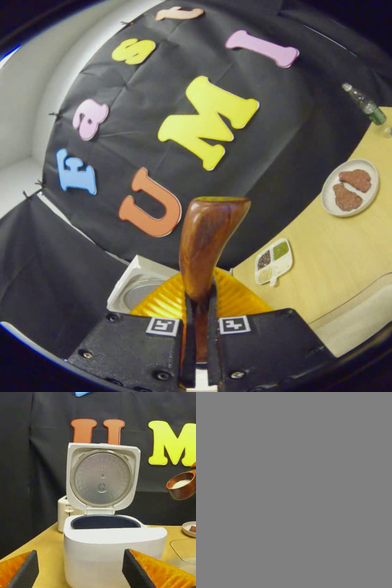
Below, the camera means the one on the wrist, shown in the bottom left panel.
The real-world distance between the white rice cooker at (99, 551) and the spot at (91, 568) is approximately 0.049 metres.
Checking the white rice cooker at (99, 551) against the spot at (50, 432), the one with less depth is the white rice cooker at (99, 551).
Between the spot at (103, 531) and the spot at (64, 582), the distance is 0.198 metres.
In camera coordinates, the spot at (16, 449) has a depth of 0.927 metres.
In the real scene, the spot at (50, 432) and the spot at (16, 449) are separated by 0.239 metres, point to point.
The 3D distance between the spot at (11, 449) and the spot at (130, 508) comes to 0.765 metres.
The estimated depth of the spot at (11, 449) from the camera is 0.898 metres.
